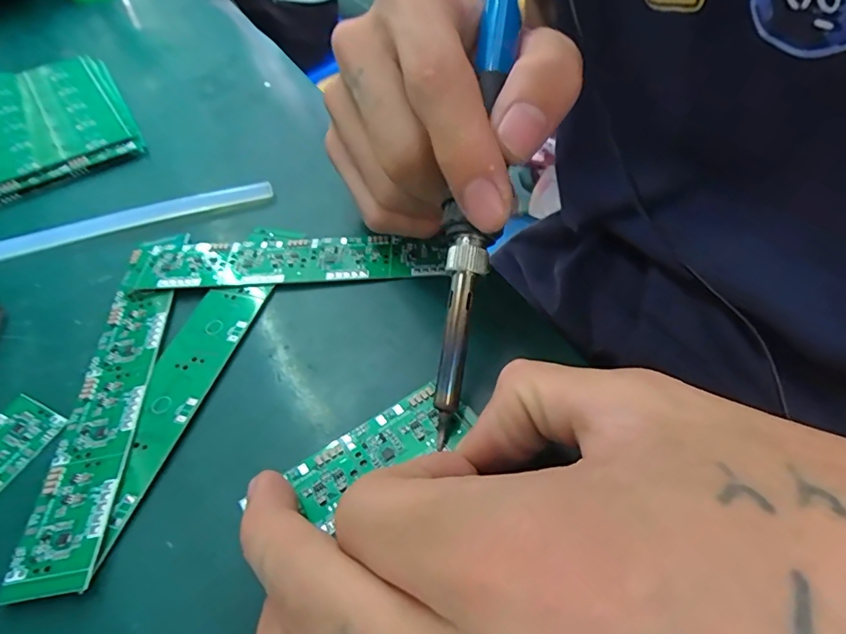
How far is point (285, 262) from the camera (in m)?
0.210
